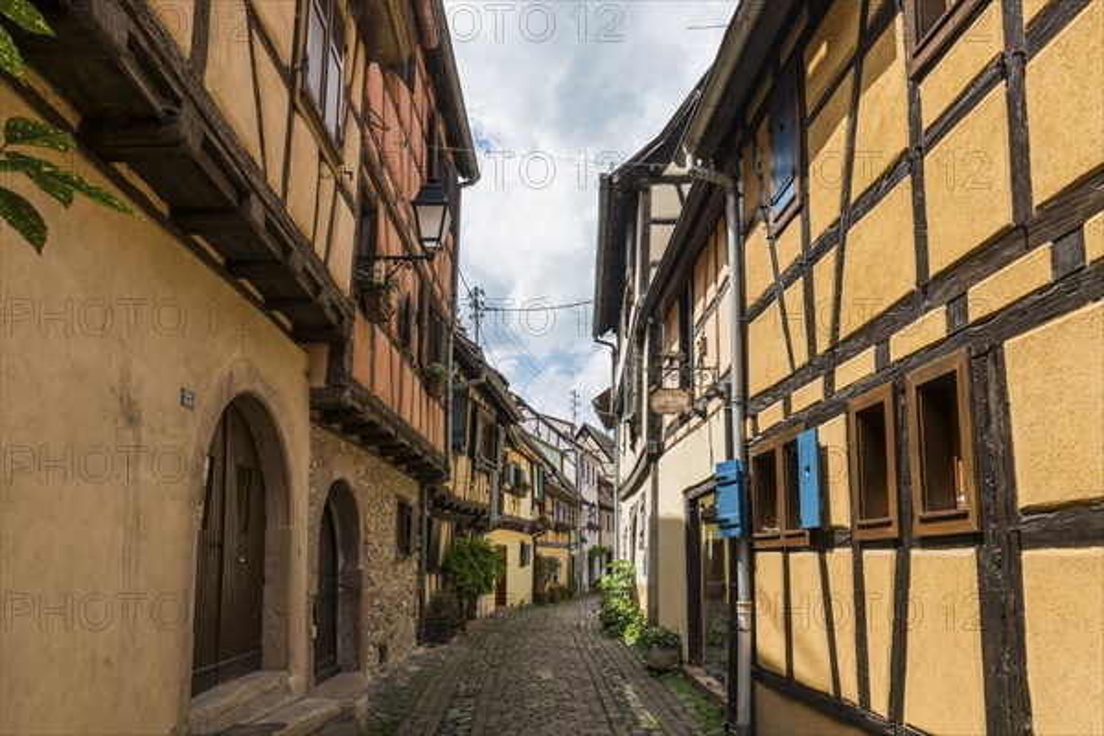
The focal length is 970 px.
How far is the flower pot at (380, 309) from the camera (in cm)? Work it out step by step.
Opposite edges: (362, 308), (393, 308)
True span ≈ 27.9 cm
Span in pixels = 393 - 362 = 31 px
Distance from the camera = focal length · true span / span in pixels = 970 · 27.9 / 31 = 873.0 cm
